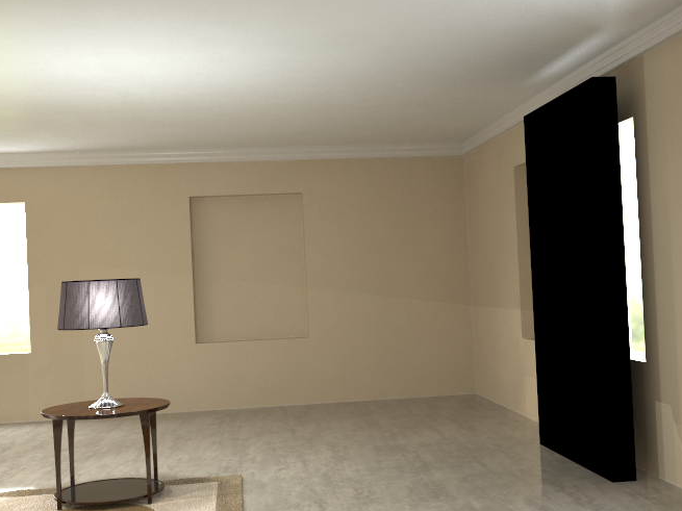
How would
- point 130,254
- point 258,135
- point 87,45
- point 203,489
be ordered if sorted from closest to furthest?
point 87,45
point 203,489
point 258,135
point 130,254

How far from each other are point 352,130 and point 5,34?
146 inches

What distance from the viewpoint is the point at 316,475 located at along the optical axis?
5.36 m

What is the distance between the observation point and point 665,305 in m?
4.72

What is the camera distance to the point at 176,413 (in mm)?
8221

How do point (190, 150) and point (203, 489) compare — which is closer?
point (203, 489)

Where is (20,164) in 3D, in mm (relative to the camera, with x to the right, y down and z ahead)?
(-2837, -801, 8180)

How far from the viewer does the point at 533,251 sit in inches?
234

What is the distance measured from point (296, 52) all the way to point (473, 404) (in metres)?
4.04

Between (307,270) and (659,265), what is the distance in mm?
4182

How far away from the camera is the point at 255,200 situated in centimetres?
858

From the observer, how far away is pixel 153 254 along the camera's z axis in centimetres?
831

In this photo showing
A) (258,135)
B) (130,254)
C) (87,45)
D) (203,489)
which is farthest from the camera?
(130,254)

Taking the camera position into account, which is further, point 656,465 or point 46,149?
point 46,149

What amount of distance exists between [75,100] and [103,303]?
181 cm

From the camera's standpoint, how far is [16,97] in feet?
19.1

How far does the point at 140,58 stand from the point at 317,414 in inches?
149

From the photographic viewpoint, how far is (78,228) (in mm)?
8248

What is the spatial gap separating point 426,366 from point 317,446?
2.51m

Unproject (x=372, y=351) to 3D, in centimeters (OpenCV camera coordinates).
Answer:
(29, 89, 851)

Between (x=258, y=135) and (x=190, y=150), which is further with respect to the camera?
(x=190, y=150)

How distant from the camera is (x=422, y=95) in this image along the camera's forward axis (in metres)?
6.31

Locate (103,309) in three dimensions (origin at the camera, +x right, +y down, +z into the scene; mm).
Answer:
(-1228, 280, 4775)
